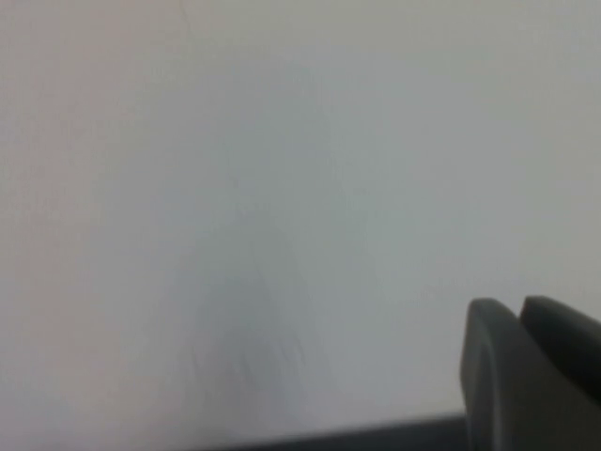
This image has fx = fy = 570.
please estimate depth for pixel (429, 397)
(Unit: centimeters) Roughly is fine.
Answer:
Around 67 centimeters.
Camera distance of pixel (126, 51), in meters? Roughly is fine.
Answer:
Around 0.56 meters.
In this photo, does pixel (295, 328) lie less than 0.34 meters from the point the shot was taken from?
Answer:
Nope
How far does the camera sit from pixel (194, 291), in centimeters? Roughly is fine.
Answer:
Looks like 64 centimeters.
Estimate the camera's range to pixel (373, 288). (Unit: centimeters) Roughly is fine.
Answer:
63 centimeters from the camera.
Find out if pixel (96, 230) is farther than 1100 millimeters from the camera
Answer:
Nope
